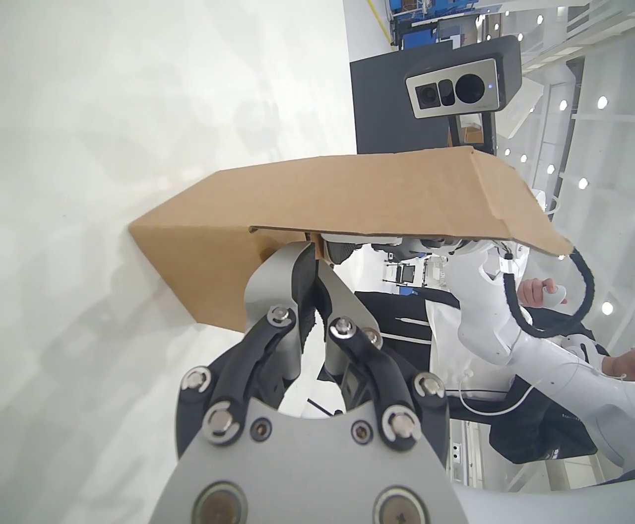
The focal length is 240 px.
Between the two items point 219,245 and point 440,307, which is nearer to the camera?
point 219,245

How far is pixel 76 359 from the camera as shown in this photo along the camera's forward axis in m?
0.106

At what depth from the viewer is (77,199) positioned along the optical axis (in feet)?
0.342

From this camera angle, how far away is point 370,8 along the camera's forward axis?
316.4cm

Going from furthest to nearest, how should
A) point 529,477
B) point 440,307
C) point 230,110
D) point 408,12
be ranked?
point 408,12
point 529,477
point 440,307
point 230,110

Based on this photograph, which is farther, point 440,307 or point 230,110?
point 440,307

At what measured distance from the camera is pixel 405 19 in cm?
496.0

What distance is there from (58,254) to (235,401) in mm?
108

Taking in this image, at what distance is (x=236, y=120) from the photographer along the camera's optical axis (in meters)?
0.192

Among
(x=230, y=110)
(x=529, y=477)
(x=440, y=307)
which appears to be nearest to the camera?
(x=230, y=110)

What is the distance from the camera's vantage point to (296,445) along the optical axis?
56 mm

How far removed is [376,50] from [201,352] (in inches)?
198.42

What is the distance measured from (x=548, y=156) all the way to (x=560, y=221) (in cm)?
165.2

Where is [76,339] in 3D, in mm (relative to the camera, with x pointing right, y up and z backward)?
(-111, -35, -106)

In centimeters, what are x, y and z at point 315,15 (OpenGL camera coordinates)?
(0.8, 34.0, -30.1)

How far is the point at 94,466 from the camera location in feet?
0.363

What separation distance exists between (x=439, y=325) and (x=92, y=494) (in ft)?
2.729

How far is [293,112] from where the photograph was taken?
0.271 metres

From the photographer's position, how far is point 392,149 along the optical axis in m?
0.945

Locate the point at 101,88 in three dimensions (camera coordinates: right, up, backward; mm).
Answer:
(-103, 87, -107)

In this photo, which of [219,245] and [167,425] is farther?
[167,425]

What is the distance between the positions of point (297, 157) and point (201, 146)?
14.5cm

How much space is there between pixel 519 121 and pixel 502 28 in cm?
775.5
